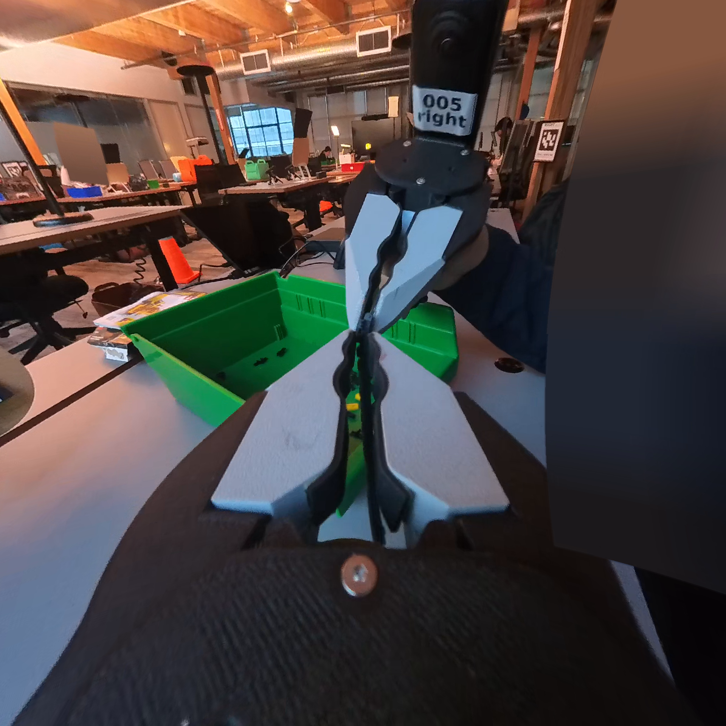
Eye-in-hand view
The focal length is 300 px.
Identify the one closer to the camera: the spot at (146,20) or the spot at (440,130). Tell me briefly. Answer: The spot at (440,130), I think.
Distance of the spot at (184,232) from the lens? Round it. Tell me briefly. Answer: Maybe 468 centimeters.
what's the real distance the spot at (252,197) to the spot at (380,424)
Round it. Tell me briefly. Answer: It's about 354 centimeters.
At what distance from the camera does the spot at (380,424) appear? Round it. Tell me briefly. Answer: About 8 centimeters from the camera.
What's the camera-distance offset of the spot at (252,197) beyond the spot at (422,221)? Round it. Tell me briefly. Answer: The spot at (252,197) sits 283 centimeters further back.
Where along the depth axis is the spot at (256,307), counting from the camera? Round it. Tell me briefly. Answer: Around 44 centimeters.
